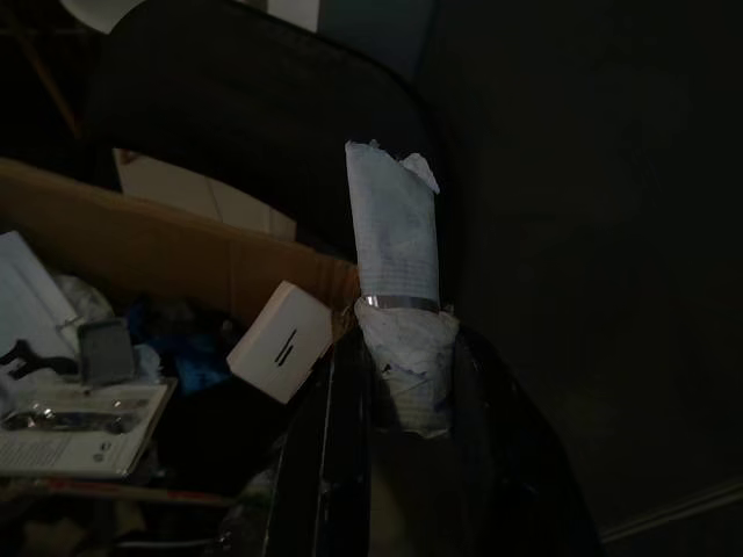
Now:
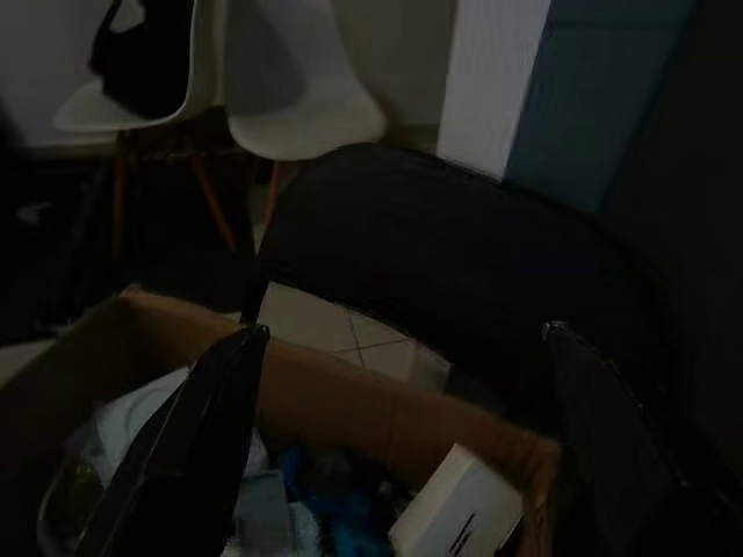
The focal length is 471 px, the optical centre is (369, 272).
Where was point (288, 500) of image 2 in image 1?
[132, 343]
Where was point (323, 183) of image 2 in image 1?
[144, 37]
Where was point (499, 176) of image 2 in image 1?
[312, 30]
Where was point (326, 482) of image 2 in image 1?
[171, 327]
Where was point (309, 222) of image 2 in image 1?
[134, 79]
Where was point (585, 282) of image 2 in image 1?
[381, 126]
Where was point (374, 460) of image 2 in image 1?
[218, 307]
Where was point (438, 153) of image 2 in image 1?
[267, 13]
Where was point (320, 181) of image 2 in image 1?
[142, 35]
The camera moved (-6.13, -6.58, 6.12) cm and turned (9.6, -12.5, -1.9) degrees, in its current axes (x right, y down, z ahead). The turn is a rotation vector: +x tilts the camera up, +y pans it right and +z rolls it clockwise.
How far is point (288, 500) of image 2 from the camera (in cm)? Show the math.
In image 1: (132, 343)
Lens distortion: small
With the camera's turn undone = (132, 343) rotated by (-9.6, 12.5, 1.9) degrees = (240, 411)
Shift in y = 411 - 500 = -89 px
Pixels from centre = 411 - 272 = 139 px
Depth = (focal length × move down - pixels from centre × move ahead) / shift = (471 × (-6.58) - 139 × 6.12) / (-89) = (-3099.18 - 850.68) / (-89) = -3949.86 / (-89) = 44.4 cm
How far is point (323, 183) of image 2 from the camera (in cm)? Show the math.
In image 1: (144, 37)
Lens distortion: small
With the camera's turn undone = (144, 37) rotated by (-9.6, 12.5, 1.9) degrees = (275, 137)
Shift in x = 275 - 323 = -48 px
Pixels from centre = 275 - 369 = -94 px
Depth = (focal length × move right - pixels from centre × move ahead) / shift = (471 × (-6.13) - (-94) × 6.12) / (-48) = (-2887.23 - (-575.28)) / (-48) = -2311.95 / (-48) = 48.2 cm
